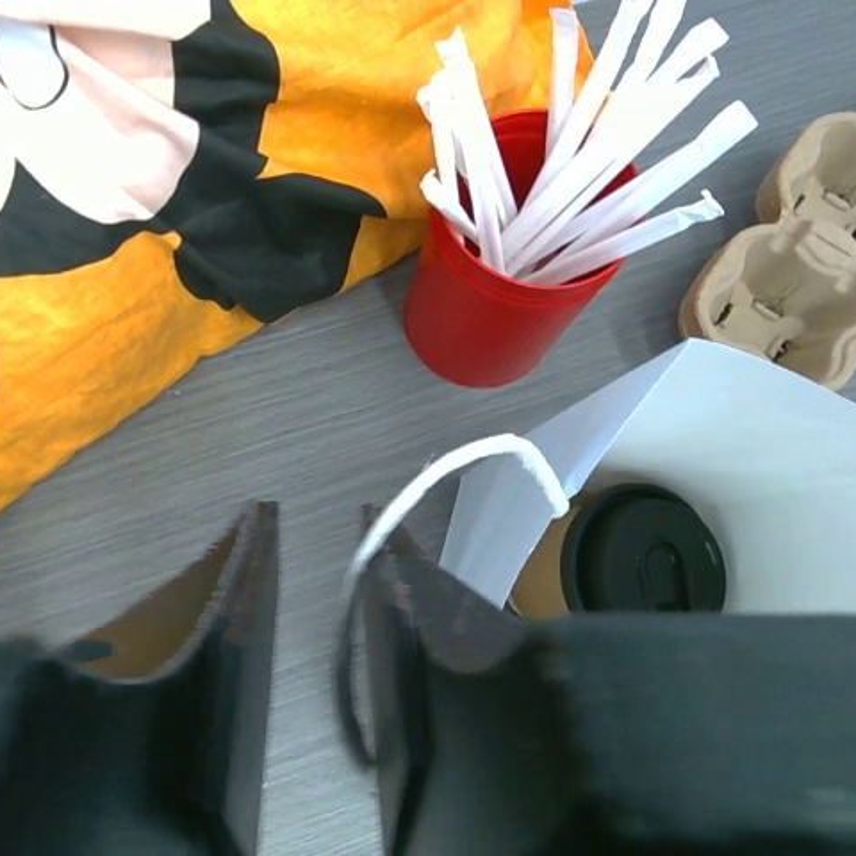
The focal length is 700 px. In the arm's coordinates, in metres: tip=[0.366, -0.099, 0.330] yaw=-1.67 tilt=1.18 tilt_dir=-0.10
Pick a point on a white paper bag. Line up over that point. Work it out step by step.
White paper bag: at (789, 468)
Going straight down, the gripper lands at: (324, 604)
Offset right in the picture ≈ 0.185 m
Offset up in the picture ≈ 0.041 m
Picture right, in the arm's axes = (cos(yaw), sin(yaw)) = (cos(-1.67), sin(-1.67)) = (-0.099, -0.995)
Picture up, in the arm's axes = (-sin(yaw), cos(yaw)) = (0.995, -0.099)
Move = offset right * picture right + offset up * picture up = 0.185 * (-0.099, -0.995) + 0.041 * (0.995, -0.099) = (0.022, -0.188) m
New position = tip + move = (0.366, -0.099) + (0.022, -0.188) = (0.388, -0.287) m
Length of the move = sqrt(0.022^2 + (-0.188)^2) = 0.189 m
Lined up before the move (within 0.02 m)? 0.189 >= 0.02, so no
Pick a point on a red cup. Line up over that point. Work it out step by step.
Red cup: at (480, 325)
Going straight down, the gripper lands at: (324, 604)
Offset right in the picture ≈ 0.089 m
Offset up in the picture ≈ 0.148 m
Picture right, in the arm's axes = (cos(yaw), sin(yaw)) = (cos(-1.67), sin(-1.67)) = (-0.099, -0.995)
Picture up, in the arm's axes = (-sin(yaw), cos(yaw)) = (0.995, -0.099)
Move = offset right * picture right + offset up * picture up = 0.089 * (-0.099, -0.995) + 0.148 * (0.995, -0.099) = (0.138, -0.103) m
New position = tip + move = (0.366, -0.099) + (0.138, -0.103) = (0.504, -0.202) m
Length of the move = sqrt(0.138^2 + (-0.103)^2) = 0.172 m
Lined up before the move (within 0.02 m)? 0.172 >= 0.02, so no
